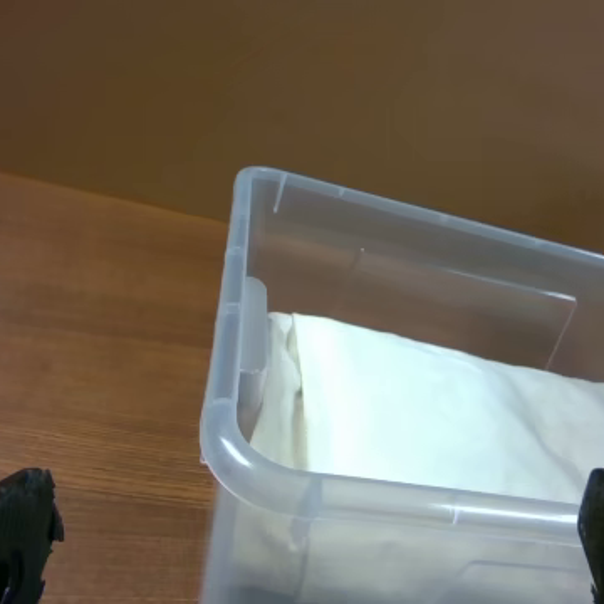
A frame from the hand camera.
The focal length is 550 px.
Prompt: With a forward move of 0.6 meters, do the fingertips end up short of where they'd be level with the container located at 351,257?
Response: No.

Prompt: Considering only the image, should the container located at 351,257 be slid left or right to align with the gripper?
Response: Left.

